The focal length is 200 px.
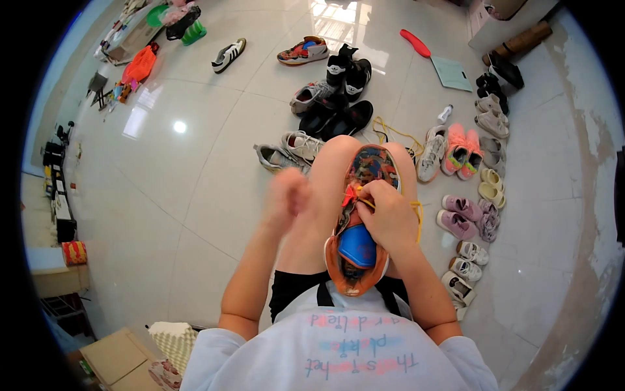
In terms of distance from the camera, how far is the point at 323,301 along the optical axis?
34.0 cm

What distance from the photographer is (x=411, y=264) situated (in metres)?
0.285

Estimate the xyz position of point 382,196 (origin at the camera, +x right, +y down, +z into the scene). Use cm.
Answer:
(8.4, 0.0, 29.5)

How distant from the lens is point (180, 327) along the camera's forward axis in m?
0.611

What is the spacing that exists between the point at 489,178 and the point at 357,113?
2.759 feet

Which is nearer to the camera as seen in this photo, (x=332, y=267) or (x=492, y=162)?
(x=332, y=267)

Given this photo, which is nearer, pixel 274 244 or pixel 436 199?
pixel 274 244

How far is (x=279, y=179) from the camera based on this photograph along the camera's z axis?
31.9cm

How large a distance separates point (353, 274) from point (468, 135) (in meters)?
0.984

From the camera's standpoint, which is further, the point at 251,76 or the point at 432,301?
the point at 251,76

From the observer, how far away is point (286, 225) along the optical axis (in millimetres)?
329

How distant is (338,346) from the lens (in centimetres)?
21.9

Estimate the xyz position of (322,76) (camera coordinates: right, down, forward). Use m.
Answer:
(-0.026, -0.659, 0.952)

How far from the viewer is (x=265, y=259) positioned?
318 millimetres

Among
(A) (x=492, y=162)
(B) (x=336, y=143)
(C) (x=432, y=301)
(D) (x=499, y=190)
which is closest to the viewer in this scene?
(C) (x=432, y=301)

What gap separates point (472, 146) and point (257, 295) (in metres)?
1.111

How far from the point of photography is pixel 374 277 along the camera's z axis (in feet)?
1.020

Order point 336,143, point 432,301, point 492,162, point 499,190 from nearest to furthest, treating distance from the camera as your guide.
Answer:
point 432,301
point 336,143
point 499,190
point 492,162

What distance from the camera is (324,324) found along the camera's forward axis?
245 millimetres

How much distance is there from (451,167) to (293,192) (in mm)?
852

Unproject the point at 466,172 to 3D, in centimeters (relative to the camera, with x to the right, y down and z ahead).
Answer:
(72.7, -12.5, 85.0)

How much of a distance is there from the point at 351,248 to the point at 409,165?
0.728ft

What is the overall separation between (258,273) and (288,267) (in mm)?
116
